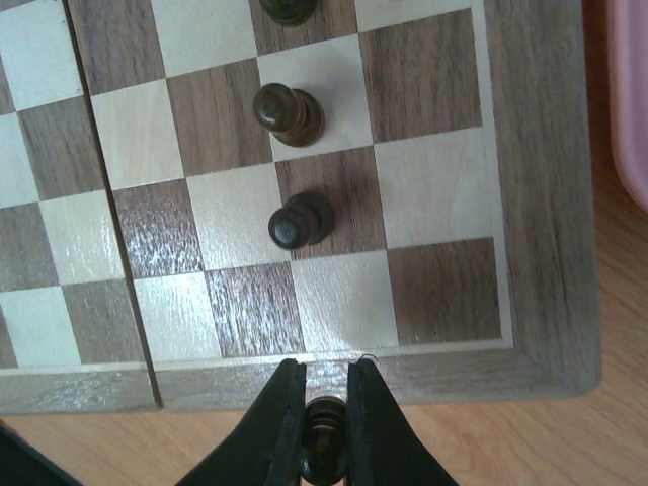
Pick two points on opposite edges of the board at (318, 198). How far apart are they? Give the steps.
True span ≈ 14.7 cm
Edge pixels: (107, 205), (591, 190)
Apparent span = √((591 - 107)² + (205 - 190)²) = 484 px
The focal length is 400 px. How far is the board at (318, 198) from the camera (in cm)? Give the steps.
Distance = focal length × true span / apparent span = 400 × 14.7 / 484 = 12.1 cm
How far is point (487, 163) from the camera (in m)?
0.109
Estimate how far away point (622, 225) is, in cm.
12.6
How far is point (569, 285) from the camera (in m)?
0.111
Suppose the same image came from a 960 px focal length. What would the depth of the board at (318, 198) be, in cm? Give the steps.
Distance = focal length × true span / apparent span = 960 × 14.7 / 484 = 29.2 cm
